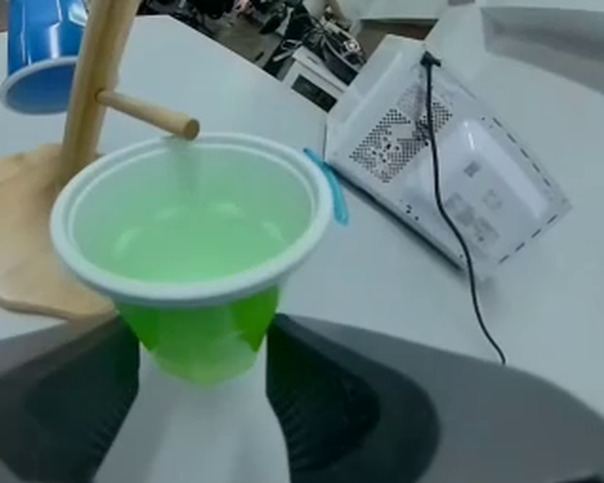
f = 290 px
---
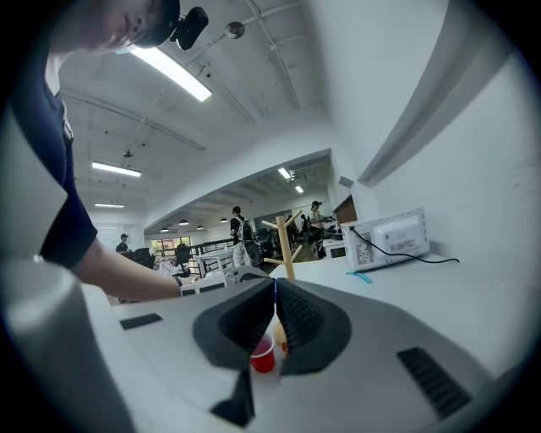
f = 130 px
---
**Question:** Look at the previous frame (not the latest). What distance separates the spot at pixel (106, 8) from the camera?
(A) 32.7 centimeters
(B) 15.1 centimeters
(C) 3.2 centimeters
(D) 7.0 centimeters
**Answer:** D

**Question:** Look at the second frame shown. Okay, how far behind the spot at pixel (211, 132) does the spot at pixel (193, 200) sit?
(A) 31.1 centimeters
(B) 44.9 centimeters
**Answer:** B

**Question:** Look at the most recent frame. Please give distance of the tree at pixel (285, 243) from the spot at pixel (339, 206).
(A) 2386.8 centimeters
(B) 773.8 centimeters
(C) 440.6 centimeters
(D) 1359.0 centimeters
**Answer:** C

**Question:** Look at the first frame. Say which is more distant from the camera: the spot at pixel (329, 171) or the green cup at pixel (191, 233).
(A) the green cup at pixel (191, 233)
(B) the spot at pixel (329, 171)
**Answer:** B

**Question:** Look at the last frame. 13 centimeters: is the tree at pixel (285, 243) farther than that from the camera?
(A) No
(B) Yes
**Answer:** B

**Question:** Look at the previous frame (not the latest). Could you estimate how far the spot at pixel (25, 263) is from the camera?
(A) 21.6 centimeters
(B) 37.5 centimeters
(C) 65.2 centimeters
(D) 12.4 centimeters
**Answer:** D

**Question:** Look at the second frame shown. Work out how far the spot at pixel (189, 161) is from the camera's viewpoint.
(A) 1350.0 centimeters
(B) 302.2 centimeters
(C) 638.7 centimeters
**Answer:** B

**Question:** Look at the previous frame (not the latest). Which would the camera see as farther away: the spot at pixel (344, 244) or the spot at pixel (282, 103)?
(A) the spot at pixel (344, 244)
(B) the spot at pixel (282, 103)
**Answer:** B

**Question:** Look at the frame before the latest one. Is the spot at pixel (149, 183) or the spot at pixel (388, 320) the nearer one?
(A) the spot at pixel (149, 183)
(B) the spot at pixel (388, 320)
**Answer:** A

